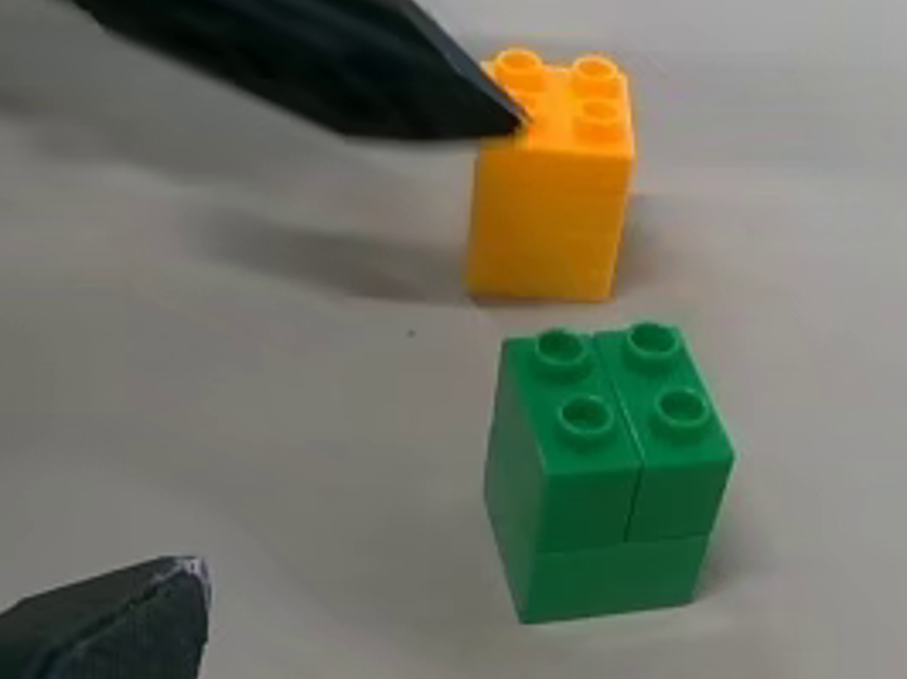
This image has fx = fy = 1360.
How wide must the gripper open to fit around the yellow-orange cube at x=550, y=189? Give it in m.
0.029 m
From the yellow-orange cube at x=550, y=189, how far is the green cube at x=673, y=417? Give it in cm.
7.0 cm
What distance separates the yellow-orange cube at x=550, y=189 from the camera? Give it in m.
0.259 m
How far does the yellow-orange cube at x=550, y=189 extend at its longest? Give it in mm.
47 mm
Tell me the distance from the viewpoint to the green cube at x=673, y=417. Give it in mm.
209 mm
